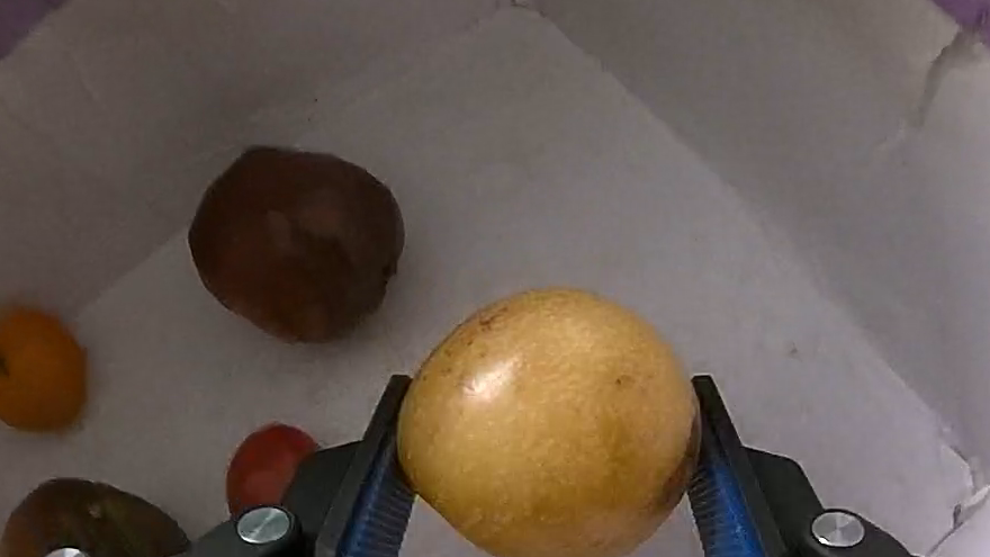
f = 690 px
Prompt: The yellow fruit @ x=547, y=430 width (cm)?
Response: 4.1

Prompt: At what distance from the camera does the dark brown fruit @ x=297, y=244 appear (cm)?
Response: 17.1

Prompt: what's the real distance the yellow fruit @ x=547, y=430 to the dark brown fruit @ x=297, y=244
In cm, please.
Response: 10.9

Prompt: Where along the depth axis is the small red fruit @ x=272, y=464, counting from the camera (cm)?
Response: 16.6

